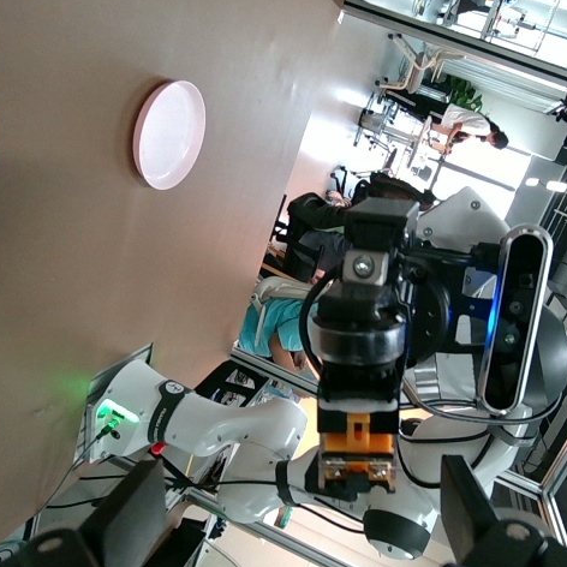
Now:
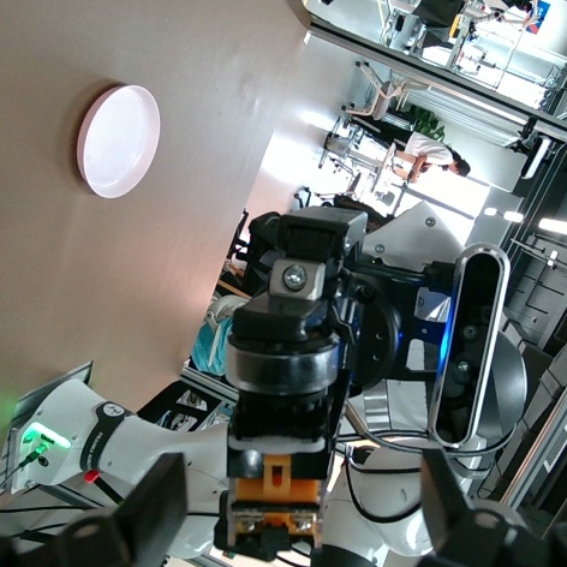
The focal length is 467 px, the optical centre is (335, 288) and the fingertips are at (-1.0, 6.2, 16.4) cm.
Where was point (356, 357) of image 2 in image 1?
[411, 333]
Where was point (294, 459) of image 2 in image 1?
[372, 417]
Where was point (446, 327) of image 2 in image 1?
[492, 303]
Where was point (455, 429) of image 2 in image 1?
[503, 396]
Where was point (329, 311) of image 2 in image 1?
[392, 294]
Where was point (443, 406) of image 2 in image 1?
[491, 376]
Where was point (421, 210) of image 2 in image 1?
[466, 195]
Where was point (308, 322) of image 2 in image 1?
[379, 304]
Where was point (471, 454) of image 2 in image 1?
[517, 422]
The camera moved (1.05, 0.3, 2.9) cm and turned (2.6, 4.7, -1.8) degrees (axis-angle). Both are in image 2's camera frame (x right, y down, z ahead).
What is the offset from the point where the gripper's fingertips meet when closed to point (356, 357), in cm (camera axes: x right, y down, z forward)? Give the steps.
Same point in image 1: (411, 333)
Lens distortion: small
Corrected for the turn = (411, 333) rotated by (-2.6, -4.7, 1.8) degrees = (371, 356)
Parallax in x = 371 - 356 = 15 px
Pixels from centre = 371 - 335 = 36 px
Depth = (focal length * move right - pixels from centre * move ahead) / parallax = (467 * 1.05 - 36 * 2.9) / 15 = (490.35 - 104.4) / 15 = 385.95 / 15 = 25.7 cm
Right of the camera = (x - centre x) * depth / focal length = (356 - 335) * 25.7 / 467 = 1.2 cm
Down from the camera = (y - centre y) * depth / focal length = (357 - 288) * 25.7 / 467 = 3.8 cm
Offset = (right, down, depth) - fingertips = (1.2, 3.8, 25.7) - (-1.0, 6.2, 16.4) = (2.2, -2.4, 9.3) cm
Between the fingers? no
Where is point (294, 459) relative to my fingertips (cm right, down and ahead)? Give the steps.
Same point in image 1: (372, 417)
Lens distortion: small
Corrected for the turn = (372, 417) rotated by (-2.6, -4.7, 1.8) degrees = (329, 440)
Parallax in x = 329 - 294 = 35 px
Pixels from centre = 329 - 335 = -6 px
Depth = (focal length * move right - pixels from centre * move ahead) / parallax = (467 * 1.05 - (-6) * 2.9) / 35 = (490.35 - (-17.4)) / 35 = 507.75 / 35 = 14.5 cm
Right of the camera = (x - centre x) * depth / focal length = (294 - 335) * 14.5 / 467 = -1.3 cm
Down from the camera = (y - centre y) * depth / focal length = (459 - 288) * 14.5 / 467 = 5.3 cm
Offset = (right, down, depth) - fingertips = (-1.3, 5.3, 14.5) - (-1.0, 6.2, 16.4) = (-0.3, -0.9, -1.9) cm
Between the fingers? maybe
